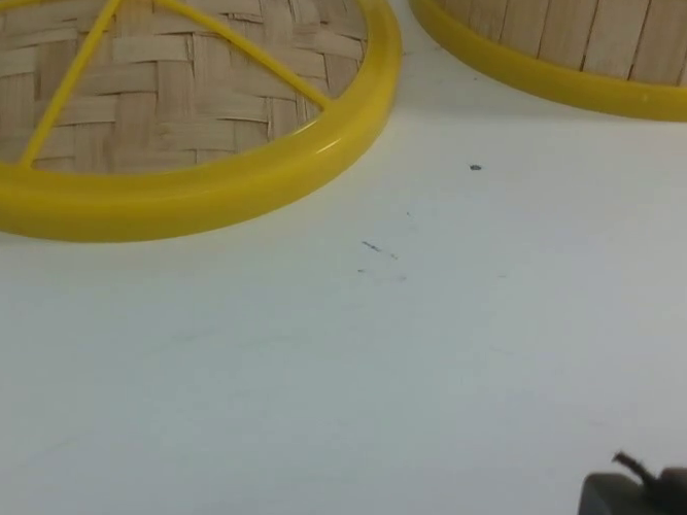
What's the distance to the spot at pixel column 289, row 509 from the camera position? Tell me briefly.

The depth of the spot at pixel column 289, row 509 is 0.240 metres.

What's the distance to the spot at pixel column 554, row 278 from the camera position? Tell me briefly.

The depth of the spot at pixel column 554, row 278 is 0.312 metres.

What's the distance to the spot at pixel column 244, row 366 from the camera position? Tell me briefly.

The depth of the spot at pixel column 244, row 366 is 0.277 metres.

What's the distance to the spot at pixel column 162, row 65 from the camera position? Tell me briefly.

The depth of the spot at pixel column 162, row 65 is 0.340 metres.

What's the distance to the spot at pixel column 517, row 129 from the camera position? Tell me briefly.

The depth of the spot at pixel column 517, row 129 is 0.376 metres.

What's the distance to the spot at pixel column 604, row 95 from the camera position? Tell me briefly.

The depth of the spot at pixel column 604, row 95 is 0.383 metres.

